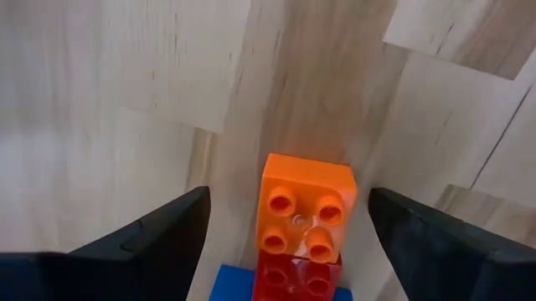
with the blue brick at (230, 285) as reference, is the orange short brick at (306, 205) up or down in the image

up

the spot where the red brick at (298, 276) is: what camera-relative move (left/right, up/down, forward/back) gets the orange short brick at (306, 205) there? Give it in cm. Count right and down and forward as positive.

-0.1, +2.9, +1.2

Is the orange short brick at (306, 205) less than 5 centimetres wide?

Yep

